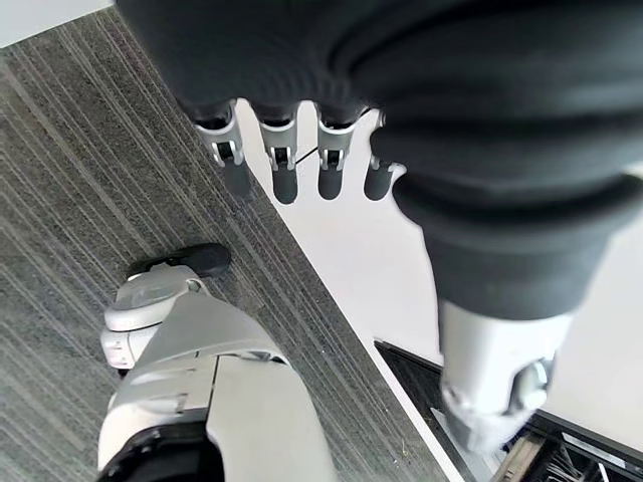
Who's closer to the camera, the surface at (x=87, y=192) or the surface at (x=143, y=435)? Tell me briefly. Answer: The surface at (x=143, y=435) is closer.
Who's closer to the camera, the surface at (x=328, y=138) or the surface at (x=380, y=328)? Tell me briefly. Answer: The surface at (x=328, y=138) is closer.
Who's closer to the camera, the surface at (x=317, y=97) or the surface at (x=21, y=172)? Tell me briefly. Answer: The surface at (x=317, y=97) is closer.
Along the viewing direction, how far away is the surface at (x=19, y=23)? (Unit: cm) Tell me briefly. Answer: I'd say 47.4 cm.
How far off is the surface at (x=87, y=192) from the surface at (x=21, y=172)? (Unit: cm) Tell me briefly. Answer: They're about 9.6 cm apart.
